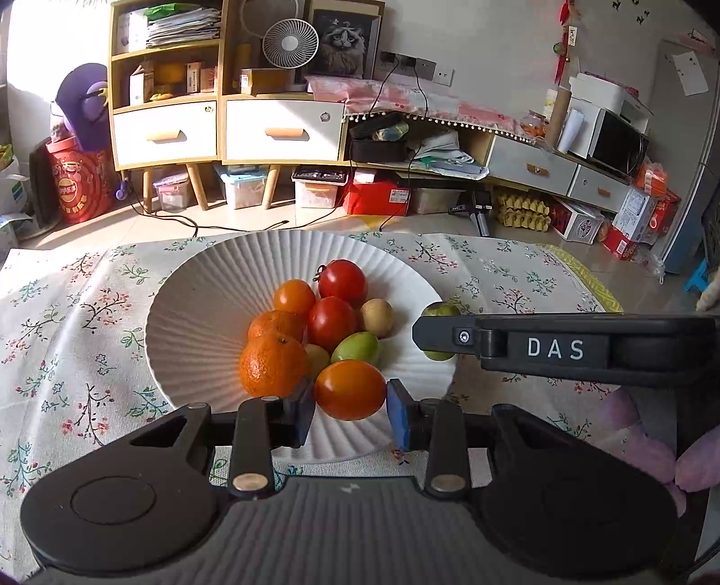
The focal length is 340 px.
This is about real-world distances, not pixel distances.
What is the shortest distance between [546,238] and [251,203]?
1.237 meters

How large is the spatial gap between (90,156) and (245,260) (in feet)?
3.723

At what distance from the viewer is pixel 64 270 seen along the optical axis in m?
0.270

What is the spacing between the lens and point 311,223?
1.070m

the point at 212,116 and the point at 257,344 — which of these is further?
the point at 212,116

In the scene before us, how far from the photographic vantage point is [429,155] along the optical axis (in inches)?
40.88

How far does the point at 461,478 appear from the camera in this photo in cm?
6.1

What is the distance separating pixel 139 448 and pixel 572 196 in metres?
1.628

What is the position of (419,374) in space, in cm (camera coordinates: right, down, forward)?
(4.4, 4.1, 20.5)

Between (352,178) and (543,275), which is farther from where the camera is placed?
(352,178)

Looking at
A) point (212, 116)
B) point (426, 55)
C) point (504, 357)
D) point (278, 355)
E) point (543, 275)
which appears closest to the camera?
point (504, 357)

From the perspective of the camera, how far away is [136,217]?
39.10 inches

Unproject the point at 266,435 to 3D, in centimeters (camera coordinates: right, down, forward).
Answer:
(-2.2, 3.3, 8.0)

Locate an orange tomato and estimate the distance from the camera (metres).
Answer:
[350, 389], 0.135 metres

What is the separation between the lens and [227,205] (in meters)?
1.104

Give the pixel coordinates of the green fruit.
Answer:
[438,310]

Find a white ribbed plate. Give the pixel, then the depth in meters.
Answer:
[202, 315], 0.222 meters

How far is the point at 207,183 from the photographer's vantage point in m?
1.043

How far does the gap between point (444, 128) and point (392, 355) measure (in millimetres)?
1101

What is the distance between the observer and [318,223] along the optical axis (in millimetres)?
1076
